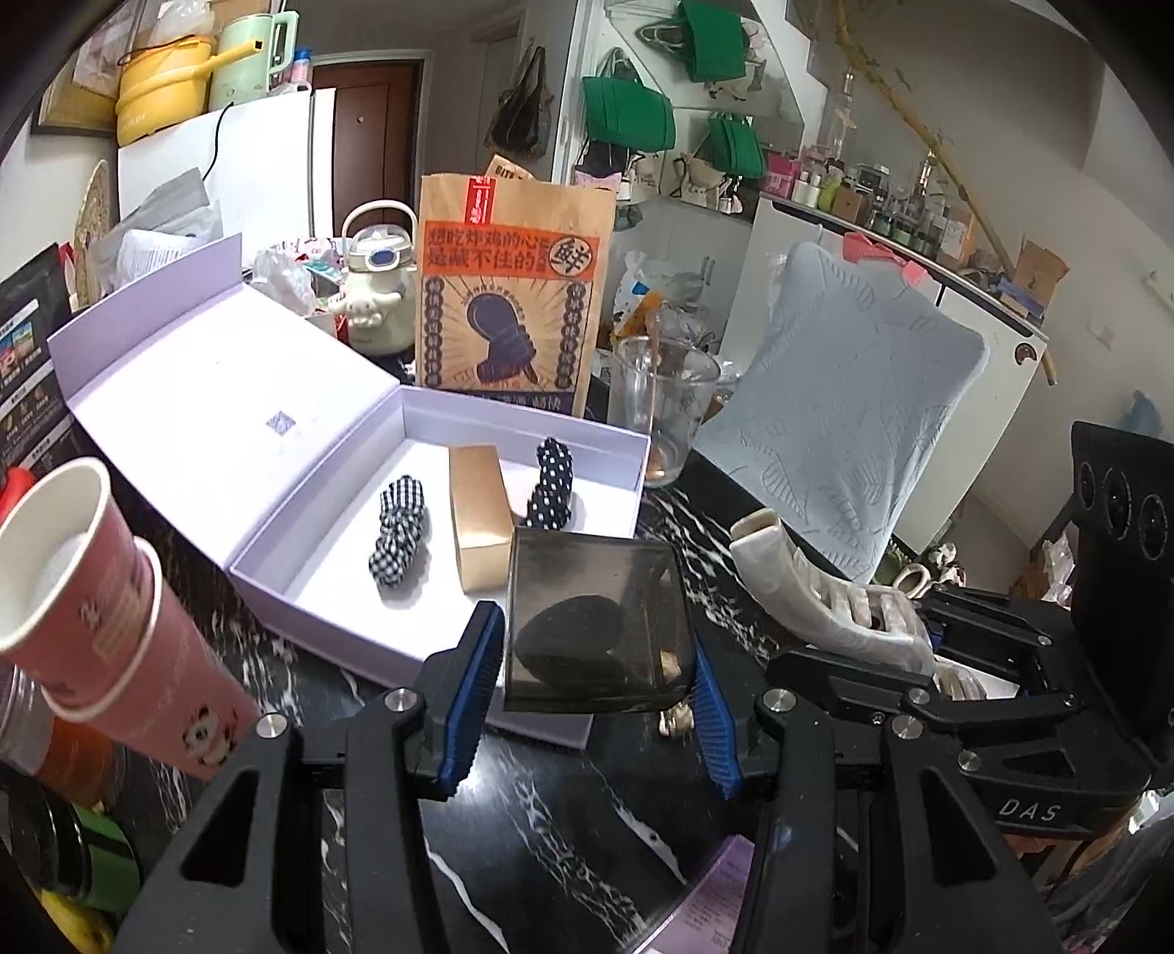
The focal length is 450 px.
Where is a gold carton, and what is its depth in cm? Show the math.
Pixel: (481, 529)
Edge pixels: (452, 521), (513, 515)
Apparent span = sqrt((513 - 452)**2 + (521 - 515)**2) = 61 px
True span ~ 3.8 cm
Distance = focal length * true span / apparent span = 450 * 3.8 / 61 = 28.0 cm
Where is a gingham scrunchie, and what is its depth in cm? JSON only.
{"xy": [400, 540], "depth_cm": 26.5}
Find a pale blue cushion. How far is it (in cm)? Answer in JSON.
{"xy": [844, 426], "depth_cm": 72.9}
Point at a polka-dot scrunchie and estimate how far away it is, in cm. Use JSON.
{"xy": [551, 485], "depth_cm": 30.0}
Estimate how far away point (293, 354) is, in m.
0.305
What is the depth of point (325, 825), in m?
0.157
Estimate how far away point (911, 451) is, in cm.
66.0
